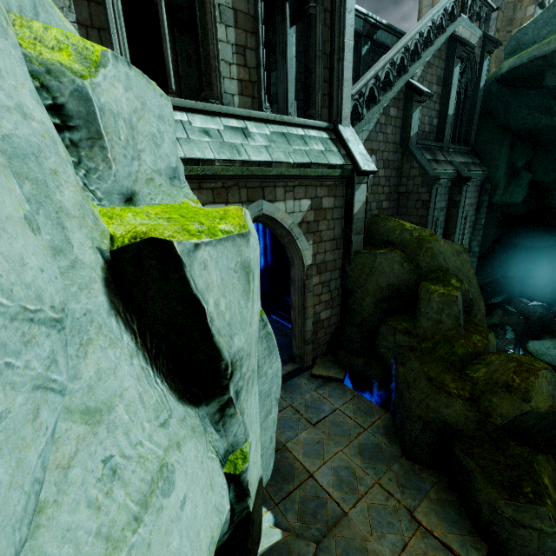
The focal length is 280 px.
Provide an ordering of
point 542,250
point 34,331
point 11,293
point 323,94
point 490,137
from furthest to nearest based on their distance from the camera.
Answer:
point 542,250 > point 490,137 > point 323,94 > point 34,331 > point 11,293

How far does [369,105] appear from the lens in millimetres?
10500

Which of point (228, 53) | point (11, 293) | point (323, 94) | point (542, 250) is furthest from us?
point (542, 250)

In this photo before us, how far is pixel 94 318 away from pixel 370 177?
11.9 m

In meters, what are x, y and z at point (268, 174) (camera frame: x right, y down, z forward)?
(-0.24, -2.46, 6.59)

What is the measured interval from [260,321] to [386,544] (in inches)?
173

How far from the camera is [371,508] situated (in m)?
5.22

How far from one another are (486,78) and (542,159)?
5.72 m

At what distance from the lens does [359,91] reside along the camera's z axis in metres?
9.75

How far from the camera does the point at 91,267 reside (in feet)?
4.41

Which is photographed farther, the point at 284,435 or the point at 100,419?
the point at 284,435

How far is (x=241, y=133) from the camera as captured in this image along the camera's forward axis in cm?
645

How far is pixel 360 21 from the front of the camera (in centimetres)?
1213

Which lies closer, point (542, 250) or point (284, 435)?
point (284, 435)

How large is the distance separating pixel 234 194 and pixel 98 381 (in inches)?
223

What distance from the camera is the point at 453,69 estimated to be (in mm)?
12578

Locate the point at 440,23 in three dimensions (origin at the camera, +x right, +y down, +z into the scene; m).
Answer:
(7.52, -11.73, 12.83)

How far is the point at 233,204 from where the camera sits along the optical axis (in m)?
6.43

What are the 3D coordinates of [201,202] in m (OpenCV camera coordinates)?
(-1.64, -1.62, 5.98)

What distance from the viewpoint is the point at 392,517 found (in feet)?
16.6

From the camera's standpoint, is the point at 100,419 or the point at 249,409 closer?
the point at 100,419

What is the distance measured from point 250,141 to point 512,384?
24.2 ft

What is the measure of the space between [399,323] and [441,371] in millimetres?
1783
